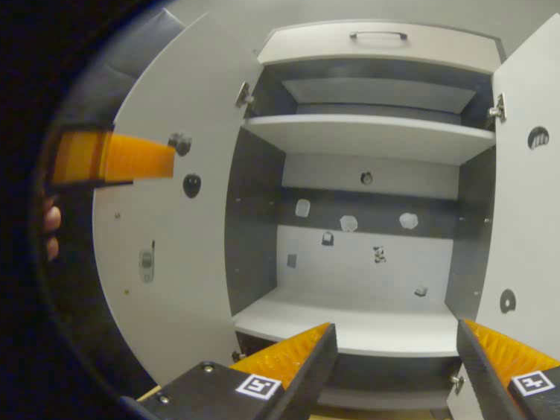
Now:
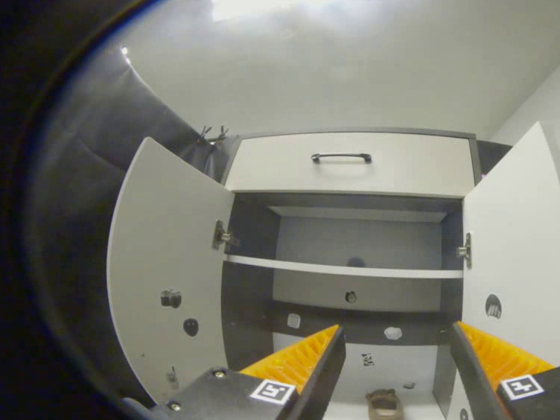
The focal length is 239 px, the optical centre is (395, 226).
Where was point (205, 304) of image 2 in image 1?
[216, 164]
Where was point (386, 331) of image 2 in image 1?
[402, 218]
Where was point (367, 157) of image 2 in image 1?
[403, 35]
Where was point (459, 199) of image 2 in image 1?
[489, 74]
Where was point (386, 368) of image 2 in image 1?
[398, 267]
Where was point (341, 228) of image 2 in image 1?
[361, 115]
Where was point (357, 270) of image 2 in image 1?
[390, 121]
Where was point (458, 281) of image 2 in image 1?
[484, 154]
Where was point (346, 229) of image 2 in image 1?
[366, 116]
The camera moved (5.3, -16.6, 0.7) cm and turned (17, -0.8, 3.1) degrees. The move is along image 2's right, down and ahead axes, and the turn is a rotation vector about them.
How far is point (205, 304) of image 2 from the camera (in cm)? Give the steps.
In image 1: (216, 164)
Lens distortion: too large to triangulate
Depth ≈ 31.3 cm
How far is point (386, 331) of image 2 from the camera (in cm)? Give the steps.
In image 1: (402, 218)
Lens distortion: too large to triangulate
Depth ≈ 61.0 cm
